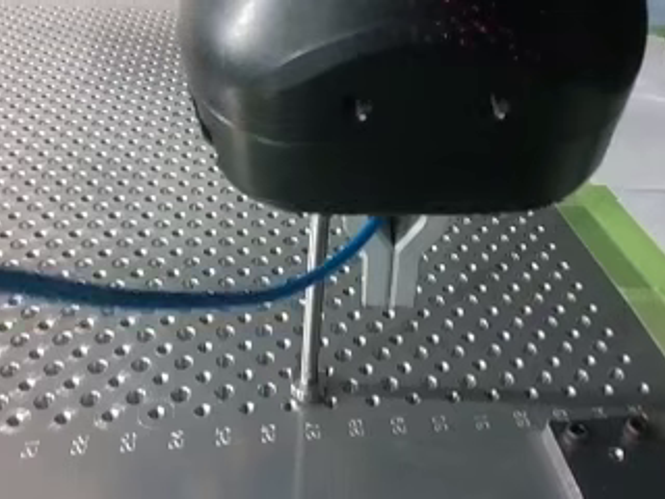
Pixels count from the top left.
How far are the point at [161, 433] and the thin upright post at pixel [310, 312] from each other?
3 inches.

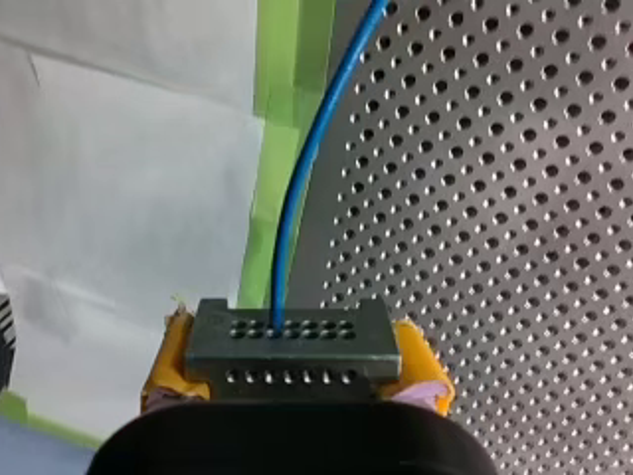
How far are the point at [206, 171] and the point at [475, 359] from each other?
10 inches.

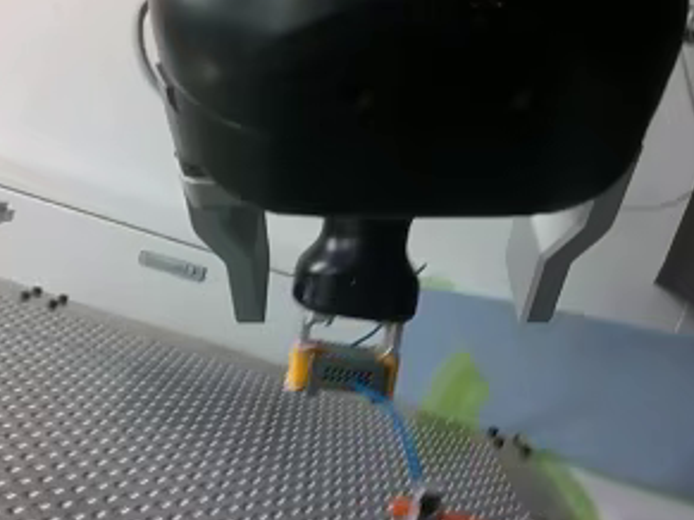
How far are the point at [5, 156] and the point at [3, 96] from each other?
4 inches.

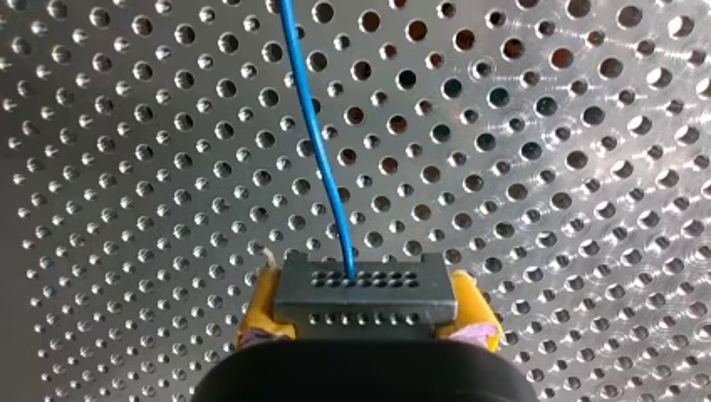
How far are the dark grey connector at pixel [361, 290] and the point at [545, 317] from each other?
7 inches.

